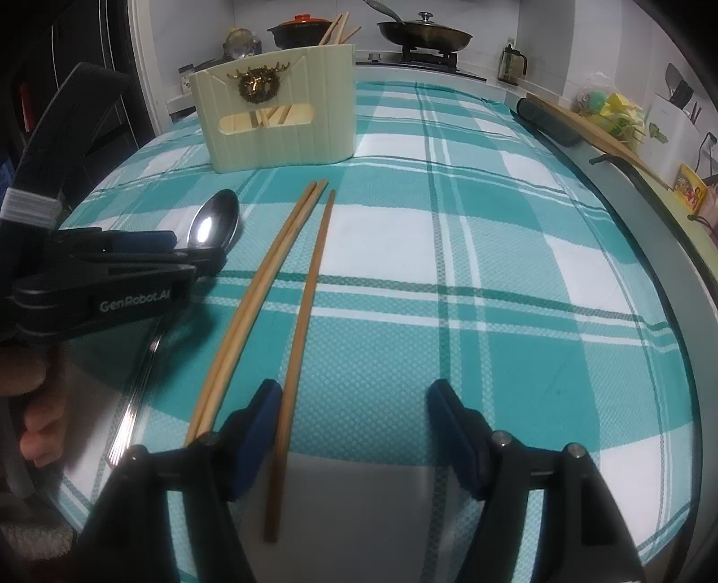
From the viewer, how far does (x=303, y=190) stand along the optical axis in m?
0.22

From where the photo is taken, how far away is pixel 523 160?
278mm

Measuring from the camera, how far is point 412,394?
120mm

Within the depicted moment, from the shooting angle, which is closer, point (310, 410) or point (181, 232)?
point (310, 410)

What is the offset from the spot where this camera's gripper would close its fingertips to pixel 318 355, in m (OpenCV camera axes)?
(-0.018, -0.014, 0.003)

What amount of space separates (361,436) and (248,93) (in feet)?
0.90

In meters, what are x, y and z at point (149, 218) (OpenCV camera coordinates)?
(-0.211, -0.095, 0.216)

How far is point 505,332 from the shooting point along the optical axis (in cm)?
13.7

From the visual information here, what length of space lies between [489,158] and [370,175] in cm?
16.6

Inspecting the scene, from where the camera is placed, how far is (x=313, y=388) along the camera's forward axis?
12.3 centimetres

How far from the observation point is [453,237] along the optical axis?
18.1 cm

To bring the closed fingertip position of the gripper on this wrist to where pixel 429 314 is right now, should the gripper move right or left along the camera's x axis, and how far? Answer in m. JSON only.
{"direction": "right", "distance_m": 0.040}

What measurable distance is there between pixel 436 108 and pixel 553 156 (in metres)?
0.24

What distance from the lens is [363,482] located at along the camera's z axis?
98mm

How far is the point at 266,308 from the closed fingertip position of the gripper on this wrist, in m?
0.07

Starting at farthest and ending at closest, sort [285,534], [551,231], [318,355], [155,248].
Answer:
[551,231], [155,248], [318,355], [285,534]

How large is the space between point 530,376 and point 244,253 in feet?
0.63

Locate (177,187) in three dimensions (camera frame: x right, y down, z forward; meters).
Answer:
(-0.206, -0.143, 0.249)

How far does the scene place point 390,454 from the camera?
10.5cm

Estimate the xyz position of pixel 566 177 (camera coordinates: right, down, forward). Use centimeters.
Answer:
(30.1, -18.8, 26.9)

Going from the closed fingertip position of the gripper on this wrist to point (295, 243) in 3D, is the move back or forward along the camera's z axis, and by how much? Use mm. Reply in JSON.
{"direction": "forward", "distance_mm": 50}

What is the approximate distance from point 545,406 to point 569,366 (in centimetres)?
3.3

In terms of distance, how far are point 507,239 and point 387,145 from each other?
0.601ft

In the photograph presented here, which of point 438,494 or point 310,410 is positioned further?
point 310,410

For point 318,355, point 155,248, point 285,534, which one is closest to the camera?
point 285,534

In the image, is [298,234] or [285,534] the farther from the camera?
[298,234]

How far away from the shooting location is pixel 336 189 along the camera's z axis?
0.22 m
